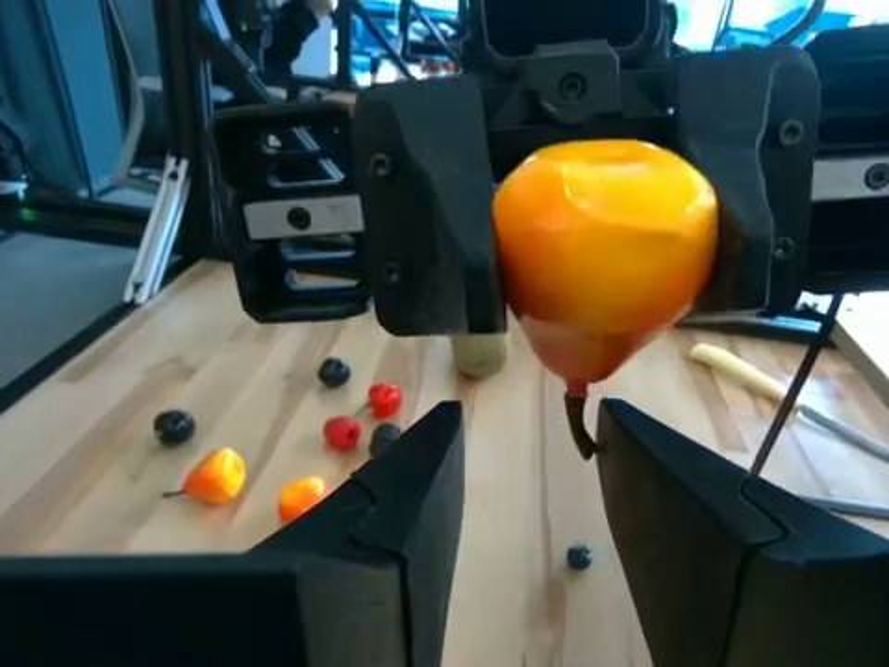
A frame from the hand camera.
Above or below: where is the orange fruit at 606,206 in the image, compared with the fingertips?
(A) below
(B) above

(B)

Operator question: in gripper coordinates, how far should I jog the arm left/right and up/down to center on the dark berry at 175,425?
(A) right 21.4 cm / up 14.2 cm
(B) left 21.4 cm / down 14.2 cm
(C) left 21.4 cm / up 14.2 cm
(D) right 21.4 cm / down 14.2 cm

(B)

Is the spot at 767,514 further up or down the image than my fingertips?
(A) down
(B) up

(A)

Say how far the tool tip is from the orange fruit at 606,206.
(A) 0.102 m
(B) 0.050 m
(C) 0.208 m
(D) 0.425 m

(B)

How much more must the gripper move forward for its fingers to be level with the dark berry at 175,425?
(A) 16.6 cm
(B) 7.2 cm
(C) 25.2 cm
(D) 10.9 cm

(C)

